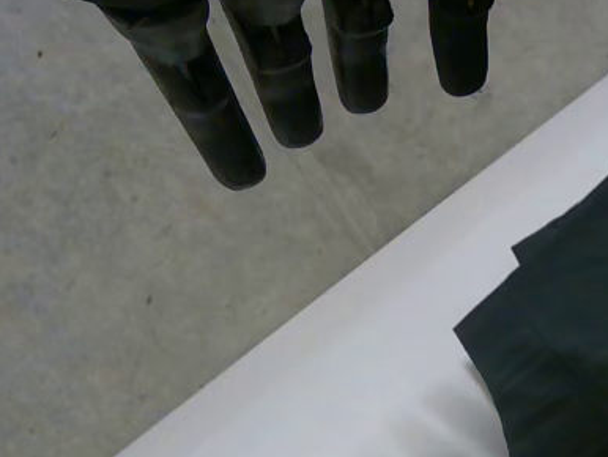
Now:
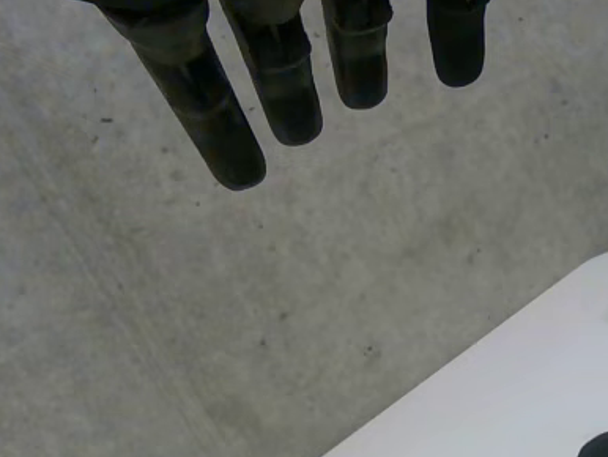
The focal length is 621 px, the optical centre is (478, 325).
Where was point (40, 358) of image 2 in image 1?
[148, 97]
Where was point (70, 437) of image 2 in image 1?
[190, 179]
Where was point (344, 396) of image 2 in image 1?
[454, 143]
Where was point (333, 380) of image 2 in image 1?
[441, 125]
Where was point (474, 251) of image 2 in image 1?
out of view
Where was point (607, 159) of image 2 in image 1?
out of view
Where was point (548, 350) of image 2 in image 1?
out of view
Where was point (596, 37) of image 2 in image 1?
out of view
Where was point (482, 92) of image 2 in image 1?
out of view
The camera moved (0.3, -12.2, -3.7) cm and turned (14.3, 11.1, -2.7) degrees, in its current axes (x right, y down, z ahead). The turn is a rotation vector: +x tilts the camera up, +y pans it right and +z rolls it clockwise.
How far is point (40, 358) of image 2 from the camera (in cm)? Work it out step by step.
Match in image 1: (148, 97)
Lens distortion: too large to triangulate
Depth by eye ≈ 57.7 cm
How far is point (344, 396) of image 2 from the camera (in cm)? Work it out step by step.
Match in image 1: (454, 143)
Lens distortion: small
Without the rotation = (454, 143) rotated by (-14.3, -11.1, 2.7) degrees = (339, 297)
Parallax in y = 297 − 396 = -99 px
Pixels from centre = 297 − 325 = -28 px
Depth = (focal length × move down − pixels from centre × move ahead) ÷ parallax = (621 × (-12.2) − (-28) × (-3.7)) ÷ (-99) = (-7576.2 − 103.6) ÷ (-99) = -7679.8 ÷ (-99) = 77.6 cm
